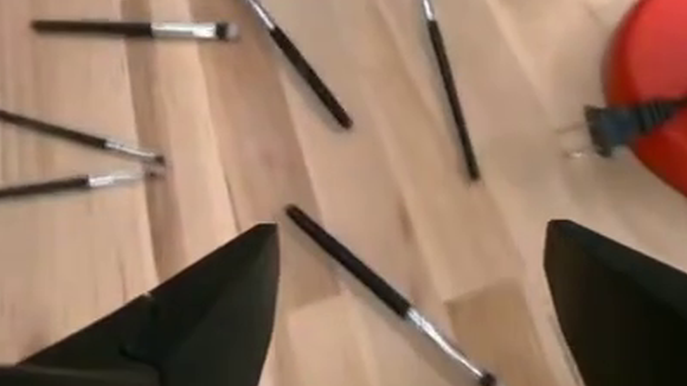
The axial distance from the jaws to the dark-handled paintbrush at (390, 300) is 5.0 inches.
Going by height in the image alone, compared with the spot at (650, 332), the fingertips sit higher.
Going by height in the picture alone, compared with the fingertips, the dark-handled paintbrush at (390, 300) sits lower.
